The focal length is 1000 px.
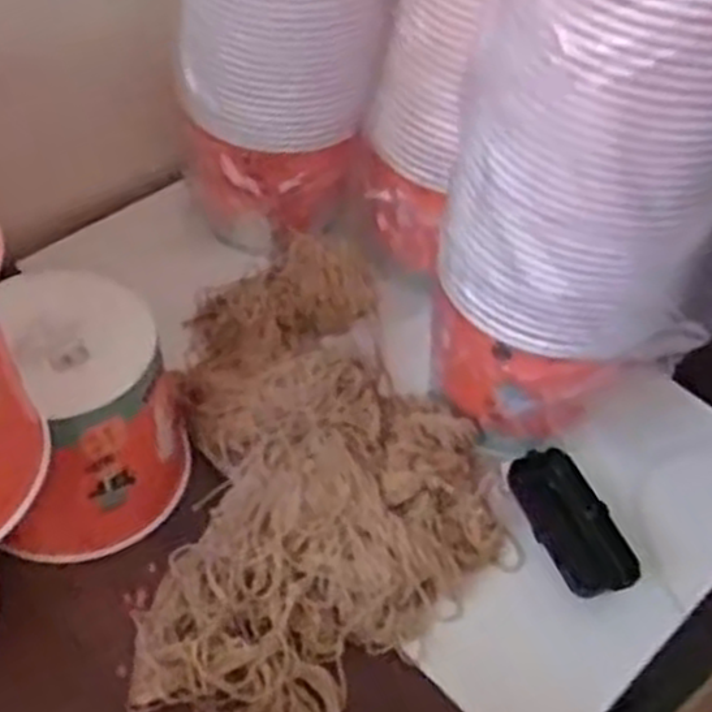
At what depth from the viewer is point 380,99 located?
0.766m

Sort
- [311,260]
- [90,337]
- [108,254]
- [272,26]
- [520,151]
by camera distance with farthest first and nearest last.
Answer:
[108,254] → [311,260] → [272,26] → [90,337] → [520,151]

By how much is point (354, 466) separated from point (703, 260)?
0.260 meters

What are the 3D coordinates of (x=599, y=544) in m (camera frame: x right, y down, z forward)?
(0.166, 0.129, 0.718)

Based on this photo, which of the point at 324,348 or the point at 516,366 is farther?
the point at 324,348

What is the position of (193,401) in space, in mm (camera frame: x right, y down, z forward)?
(-121, 33, 737)

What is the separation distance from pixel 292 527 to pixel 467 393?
0.190m

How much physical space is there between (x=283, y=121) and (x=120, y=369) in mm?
252

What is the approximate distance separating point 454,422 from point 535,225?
0.197 meters

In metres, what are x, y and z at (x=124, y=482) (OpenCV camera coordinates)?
(-0.149, 0.080, 0.638)

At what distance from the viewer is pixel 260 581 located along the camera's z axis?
0.659 m

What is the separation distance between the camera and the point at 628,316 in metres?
0.654

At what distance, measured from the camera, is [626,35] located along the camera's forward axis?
50.2 cm

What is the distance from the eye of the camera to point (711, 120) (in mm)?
543

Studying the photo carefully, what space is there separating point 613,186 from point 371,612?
30.9 cm

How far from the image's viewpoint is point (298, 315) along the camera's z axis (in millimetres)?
807

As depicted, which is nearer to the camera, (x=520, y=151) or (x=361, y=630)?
(x=520, y=151)

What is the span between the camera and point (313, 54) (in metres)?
0.726

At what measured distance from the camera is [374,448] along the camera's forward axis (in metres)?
0.721

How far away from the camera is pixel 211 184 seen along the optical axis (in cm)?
86.7

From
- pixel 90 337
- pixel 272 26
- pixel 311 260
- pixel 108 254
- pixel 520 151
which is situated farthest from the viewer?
pixel 108 254

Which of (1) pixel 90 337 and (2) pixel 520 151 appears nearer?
(2) pixel 520 151

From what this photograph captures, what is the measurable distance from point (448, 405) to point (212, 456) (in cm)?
19.0
